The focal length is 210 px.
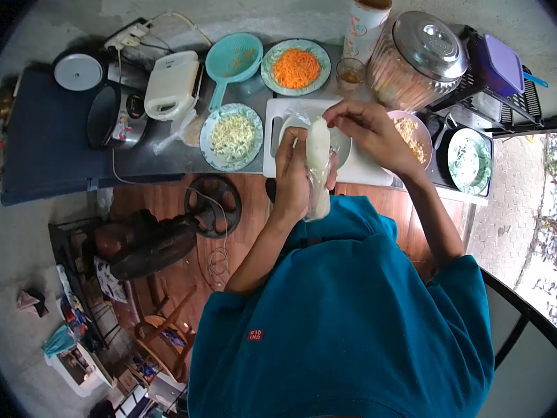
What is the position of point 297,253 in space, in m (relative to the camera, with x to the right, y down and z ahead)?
(0.036, 0.085, 0.399)

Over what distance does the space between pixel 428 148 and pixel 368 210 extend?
0.963 ft

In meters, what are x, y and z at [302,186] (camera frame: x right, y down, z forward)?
(0.030, -0.028, 0.267)

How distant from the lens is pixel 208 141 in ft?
2.15

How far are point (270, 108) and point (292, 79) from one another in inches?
4.64

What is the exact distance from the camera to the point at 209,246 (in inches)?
62.95

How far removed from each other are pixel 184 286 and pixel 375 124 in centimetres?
192.4

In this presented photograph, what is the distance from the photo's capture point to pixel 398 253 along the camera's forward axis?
301 millimetres

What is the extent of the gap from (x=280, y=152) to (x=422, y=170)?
0.625 ft

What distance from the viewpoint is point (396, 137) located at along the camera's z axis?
8.64 inches

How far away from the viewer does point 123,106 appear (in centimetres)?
52.5

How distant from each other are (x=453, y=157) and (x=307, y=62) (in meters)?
0.55

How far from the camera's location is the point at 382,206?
51.31 inches

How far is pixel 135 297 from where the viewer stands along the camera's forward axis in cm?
140.5

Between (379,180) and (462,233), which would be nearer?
(379,180)

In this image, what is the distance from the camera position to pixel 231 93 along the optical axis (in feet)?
2.22

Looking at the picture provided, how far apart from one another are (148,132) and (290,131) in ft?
2.42

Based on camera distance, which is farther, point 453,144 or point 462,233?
point 462,233

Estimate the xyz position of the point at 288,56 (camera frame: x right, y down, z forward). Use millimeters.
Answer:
(25, -484, 549)

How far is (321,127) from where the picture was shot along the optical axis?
0.22 meters
